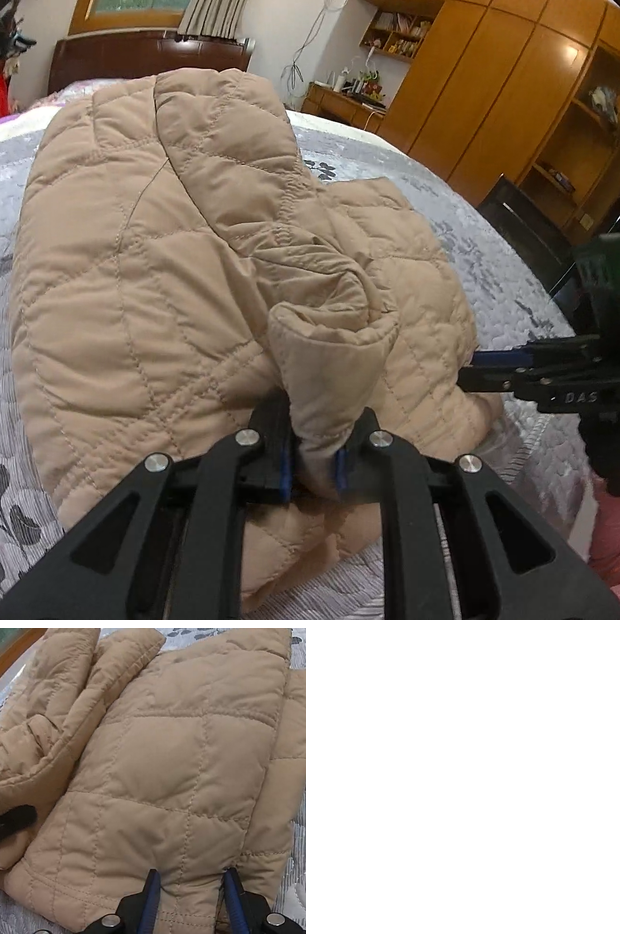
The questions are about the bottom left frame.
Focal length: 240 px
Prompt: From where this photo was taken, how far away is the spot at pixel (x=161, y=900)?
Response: 109 mm.

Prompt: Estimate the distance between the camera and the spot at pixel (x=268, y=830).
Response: 105 mm.

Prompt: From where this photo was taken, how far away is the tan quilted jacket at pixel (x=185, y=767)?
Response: 119 mm.

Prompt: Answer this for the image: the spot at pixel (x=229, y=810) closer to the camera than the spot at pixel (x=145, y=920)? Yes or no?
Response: No.

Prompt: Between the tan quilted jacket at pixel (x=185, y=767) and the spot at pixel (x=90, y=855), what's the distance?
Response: 73 mm.

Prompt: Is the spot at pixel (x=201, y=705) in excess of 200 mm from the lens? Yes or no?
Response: No.

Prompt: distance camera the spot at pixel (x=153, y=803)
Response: 122 mm.

